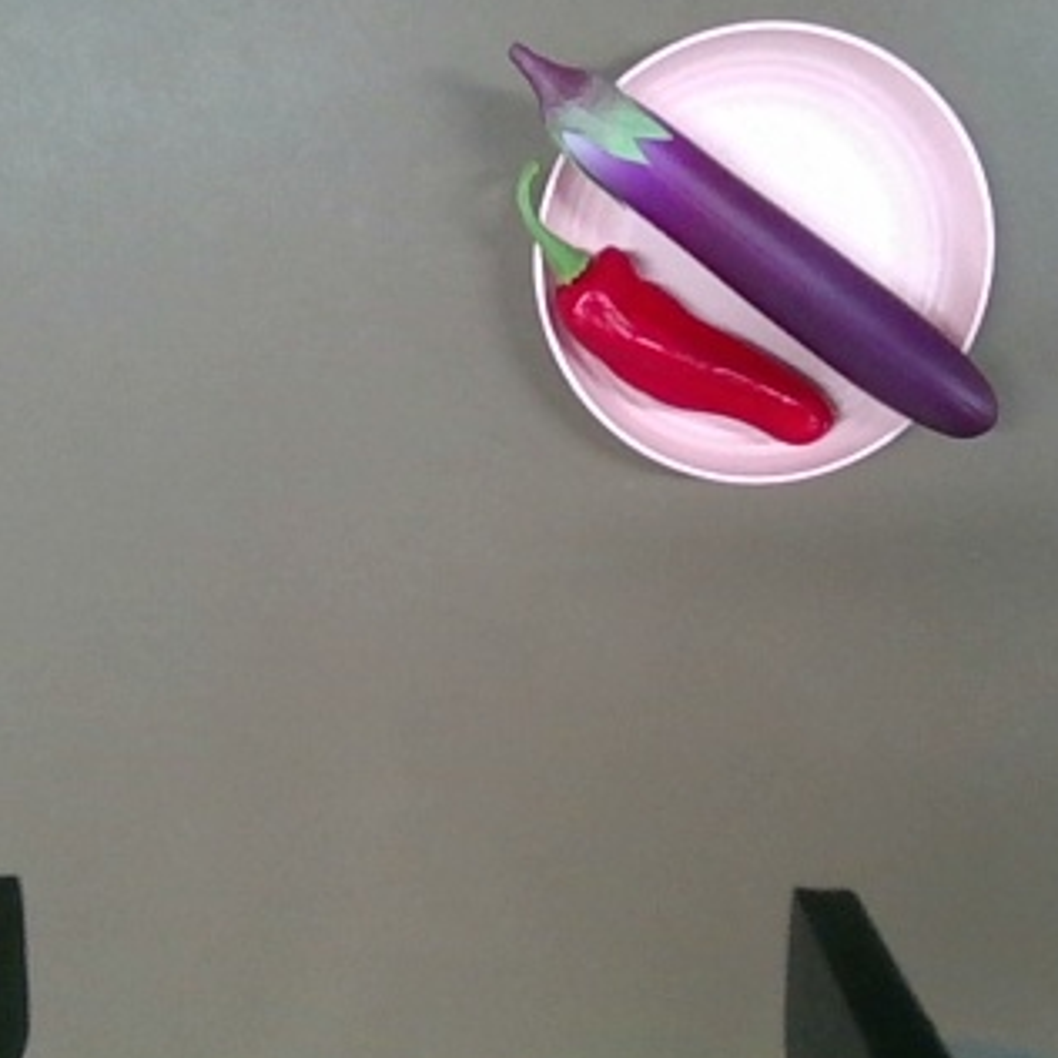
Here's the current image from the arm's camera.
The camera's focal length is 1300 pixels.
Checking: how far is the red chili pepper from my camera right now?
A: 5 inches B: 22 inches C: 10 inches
B

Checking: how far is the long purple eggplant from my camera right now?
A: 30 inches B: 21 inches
B

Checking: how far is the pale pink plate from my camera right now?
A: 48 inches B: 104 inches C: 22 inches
C

